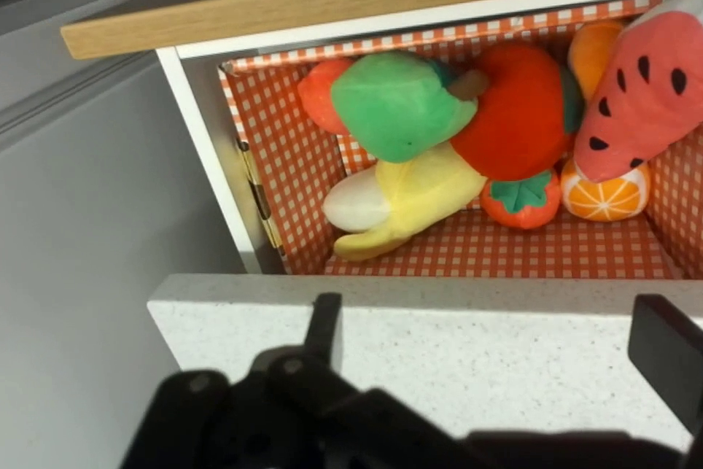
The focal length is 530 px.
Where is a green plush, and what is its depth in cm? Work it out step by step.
Location: (393, 106)
Opposite edges: (357, 140), (444, 65)
Size in the image = √((444 - 357)² + (140 - 65)²) = 115 px
Actual size ≈ 6.8 cm
Distance from the camera = focal length × actual size / size in the image = 530 × 6.8 / 115 = 31.3 cm
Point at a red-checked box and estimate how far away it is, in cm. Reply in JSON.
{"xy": [496, 252], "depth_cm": 37.9}
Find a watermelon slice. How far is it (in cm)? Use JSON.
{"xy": [663, 89], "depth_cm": 21.2}
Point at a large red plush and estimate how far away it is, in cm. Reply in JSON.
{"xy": [513, 111], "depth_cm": 29.1}
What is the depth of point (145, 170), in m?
0.448
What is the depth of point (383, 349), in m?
0.313
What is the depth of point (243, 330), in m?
0.336
